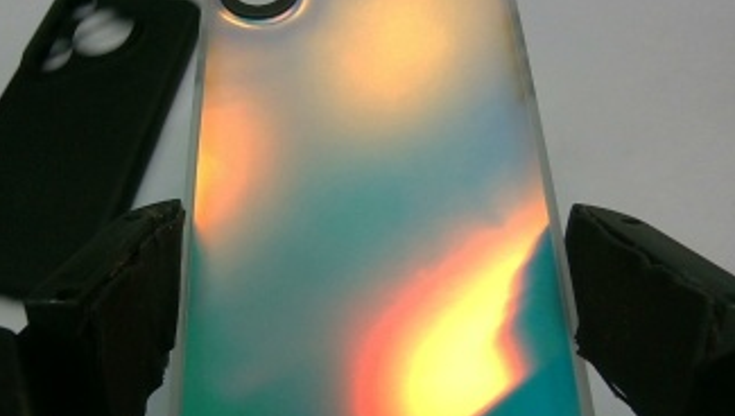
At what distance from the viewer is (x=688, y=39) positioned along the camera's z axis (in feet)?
0.805

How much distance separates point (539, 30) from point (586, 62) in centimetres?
2.8

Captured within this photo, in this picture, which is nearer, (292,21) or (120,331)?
(120,331)

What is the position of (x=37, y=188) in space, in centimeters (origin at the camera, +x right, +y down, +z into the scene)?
(-13.1, -0.8, 18.5)

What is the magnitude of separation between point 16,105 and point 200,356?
18.7 cm

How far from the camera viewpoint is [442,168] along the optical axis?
96 mm

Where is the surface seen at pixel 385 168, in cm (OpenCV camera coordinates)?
(0.3, -0.8, 9.6)

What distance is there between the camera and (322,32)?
0.103 m

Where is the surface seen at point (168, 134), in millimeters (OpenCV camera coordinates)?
(-88, -32, 211)

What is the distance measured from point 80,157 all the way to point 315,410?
0.539 ft

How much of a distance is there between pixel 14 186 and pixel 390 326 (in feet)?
0.581

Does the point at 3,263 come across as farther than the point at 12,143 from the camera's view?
No

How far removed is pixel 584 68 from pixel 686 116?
0.153ft

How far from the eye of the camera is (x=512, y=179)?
9.6 centimetres

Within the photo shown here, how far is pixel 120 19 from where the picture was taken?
23.2cm

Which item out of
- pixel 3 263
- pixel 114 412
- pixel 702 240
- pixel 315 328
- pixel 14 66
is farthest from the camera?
pixel 14 66

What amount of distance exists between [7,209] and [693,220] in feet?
0.872

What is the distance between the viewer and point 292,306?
0.289ft

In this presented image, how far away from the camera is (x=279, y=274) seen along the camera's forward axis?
3.52 inches

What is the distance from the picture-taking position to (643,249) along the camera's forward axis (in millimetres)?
78

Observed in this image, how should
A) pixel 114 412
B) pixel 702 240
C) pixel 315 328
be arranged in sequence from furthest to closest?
1. pixel 702 240
2. pixel 315 328
3. pixel 114 412

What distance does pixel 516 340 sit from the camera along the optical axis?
0.088 m

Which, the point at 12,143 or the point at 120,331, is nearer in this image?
the point at 120,331
